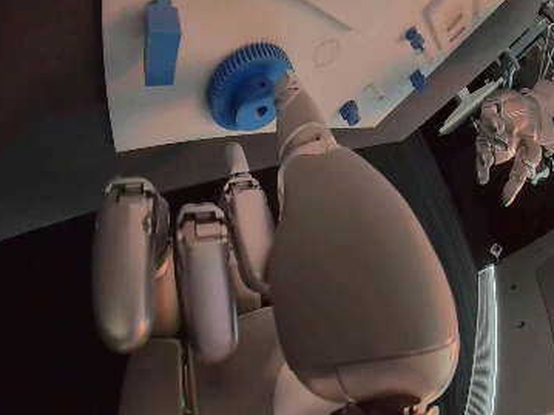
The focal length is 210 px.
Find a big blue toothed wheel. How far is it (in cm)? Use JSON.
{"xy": [241, 90], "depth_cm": 11.7}
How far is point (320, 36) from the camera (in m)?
0.130
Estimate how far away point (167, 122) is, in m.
0.126
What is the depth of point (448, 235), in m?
1.604
